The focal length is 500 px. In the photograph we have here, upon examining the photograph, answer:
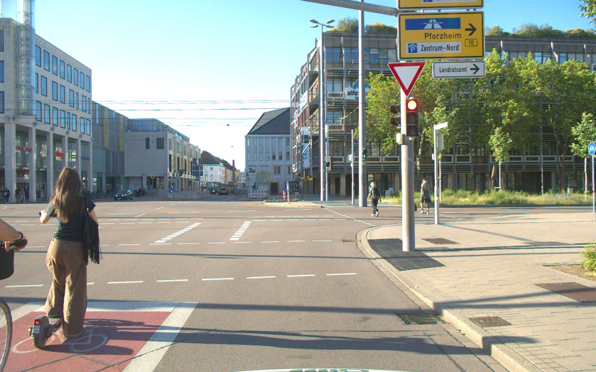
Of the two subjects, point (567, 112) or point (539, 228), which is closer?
point (539, 228)

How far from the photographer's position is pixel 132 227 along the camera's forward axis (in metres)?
17.6

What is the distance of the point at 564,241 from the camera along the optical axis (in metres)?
12.1

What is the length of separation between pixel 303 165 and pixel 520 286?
59.9 meters

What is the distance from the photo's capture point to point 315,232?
15.3 metres

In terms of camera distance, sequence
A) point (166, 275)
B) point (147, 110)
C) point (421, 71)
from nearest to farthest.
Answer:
point (166, 275) → point (421, 71) → point (147, 110)

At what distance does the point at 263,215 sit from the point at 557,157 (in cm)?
5979

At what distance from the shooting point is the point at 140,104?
110 ft

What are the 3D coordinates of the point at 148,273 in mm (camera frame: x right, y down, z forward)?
(-2570, 1443, 8332)

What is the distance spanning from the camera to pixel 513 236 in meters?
13.6

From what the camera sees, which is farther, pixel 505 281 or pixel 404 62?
pixel 404 62

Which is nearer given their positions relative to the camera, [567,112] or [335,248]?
[335,248]

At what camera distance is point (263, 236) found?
14.4m

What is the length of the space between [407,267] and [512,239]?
5.22 m

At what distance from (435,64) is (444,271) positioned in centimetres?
468

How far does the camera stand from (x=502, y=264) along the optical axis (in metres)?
8.97

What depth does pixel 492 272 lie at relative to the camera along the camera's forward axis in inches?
323

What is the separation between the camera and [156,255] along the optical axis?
10470mm

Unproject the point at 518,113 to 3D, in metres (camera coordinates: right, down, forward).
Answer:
(23.37, -7.18, 54.28)

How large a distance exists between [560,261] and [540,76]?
54.0m

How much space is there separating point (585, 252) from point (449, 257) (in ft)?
8.14

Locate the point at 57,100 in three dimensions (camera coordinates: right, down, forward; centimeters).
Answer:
(-3564, -1144, 7285)

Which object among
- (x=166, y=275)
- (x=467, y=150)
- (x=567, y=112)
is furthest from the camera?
(x=467, y=150)
